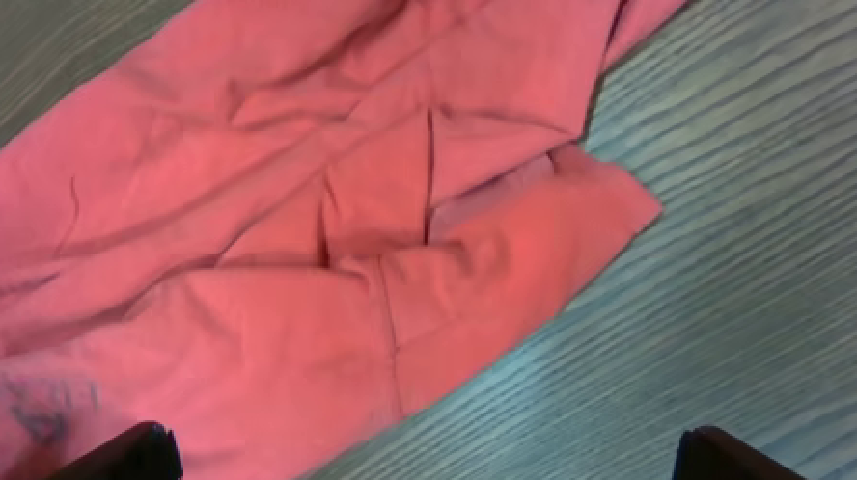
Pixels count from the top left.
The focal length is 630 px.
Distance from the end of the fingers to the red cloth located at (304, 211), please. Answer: I'd put it at 10 in.
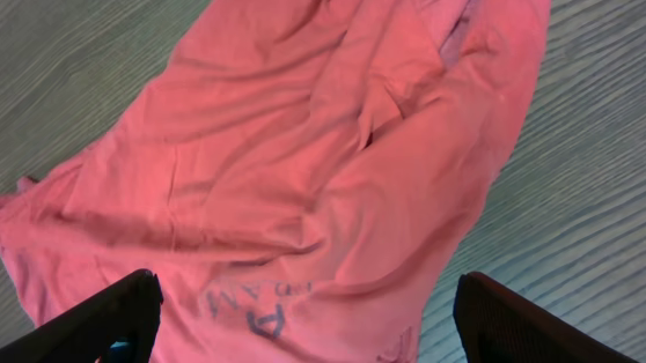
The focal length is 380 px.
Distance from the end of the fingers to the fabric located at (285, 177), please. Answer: I'd put it at 10 in.
